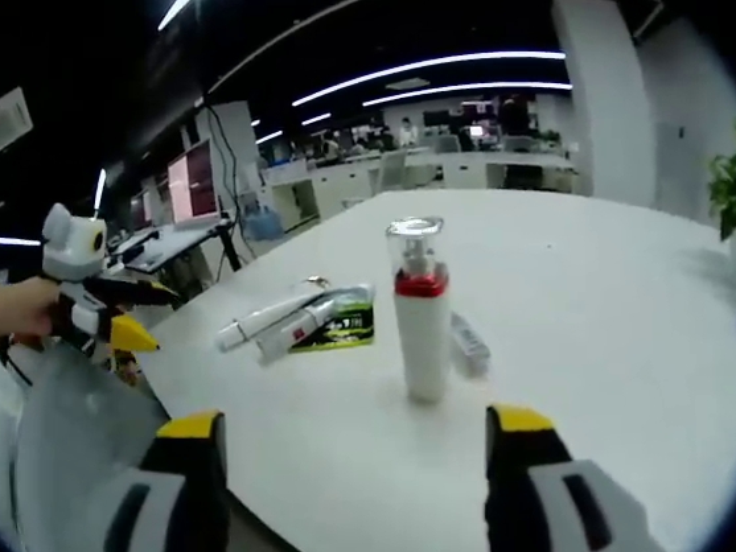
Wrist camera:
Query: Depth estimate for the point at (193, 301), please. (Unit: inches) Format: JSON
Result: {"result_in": 22.4}
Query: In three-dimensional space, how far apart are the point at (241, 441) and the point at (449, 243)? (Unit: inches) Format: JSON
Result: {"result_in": 20.4}
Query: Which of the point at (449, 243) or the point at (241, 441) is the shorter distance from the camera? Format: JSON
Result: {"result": "point at (241, 441)"}
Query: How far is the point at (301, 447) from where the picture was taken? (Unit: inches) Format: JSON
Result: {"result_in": 8.5}
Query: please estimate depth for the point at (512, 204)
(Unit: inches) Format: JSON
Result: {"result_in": 30.6}
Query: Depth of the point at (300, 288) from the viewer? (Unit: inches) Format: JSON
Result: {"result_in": 18.4}
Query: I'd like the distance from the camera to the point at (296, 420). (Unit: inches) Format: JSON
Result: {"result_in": 9.7}
